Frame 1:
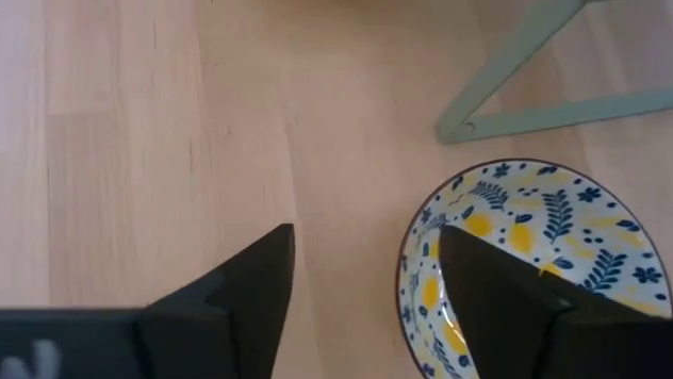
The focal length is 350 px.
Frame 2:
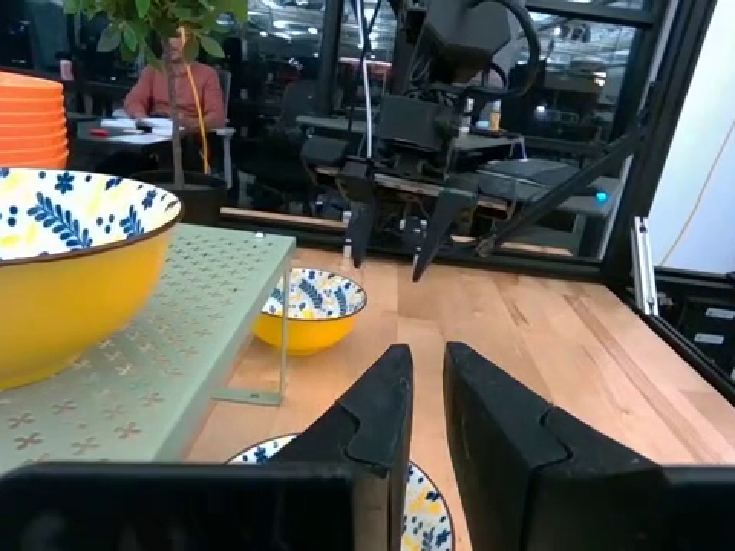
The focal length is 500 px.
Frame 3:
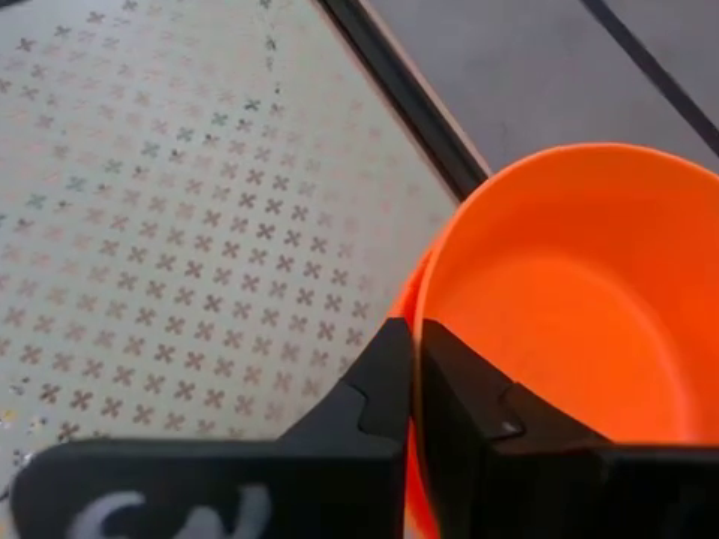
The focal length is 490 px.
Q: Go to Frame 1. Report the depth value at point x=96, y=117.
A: About 8.2 inches
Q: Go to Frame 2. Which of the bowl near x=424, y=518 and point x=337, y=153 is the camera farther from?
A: Point x=337, y=153
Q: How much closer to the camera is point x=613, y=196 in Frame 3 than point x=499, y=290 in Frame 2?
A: 21.7 inches
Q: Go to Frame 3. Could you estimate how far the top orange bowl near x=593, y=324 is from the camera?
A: About 6.2 inches
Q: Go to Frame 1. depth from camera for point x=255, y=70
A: About 8.8 inches
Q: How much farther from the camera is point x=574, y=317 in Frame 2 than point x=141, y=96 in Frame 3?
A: 11.0 inches
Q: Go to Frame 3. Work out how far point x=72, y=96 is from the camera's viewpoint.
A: About 13.9 inches
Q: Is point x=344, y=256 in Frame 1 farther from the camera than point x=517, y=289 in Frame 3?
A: Yes
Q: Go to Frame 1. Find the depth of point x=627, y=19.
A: About 9.5 inches
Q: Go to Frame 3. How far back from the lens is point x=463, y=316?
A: About 5.9 inches
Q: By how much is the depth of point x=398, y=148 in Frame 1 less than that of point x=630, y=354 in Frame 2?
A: 13.4 inches
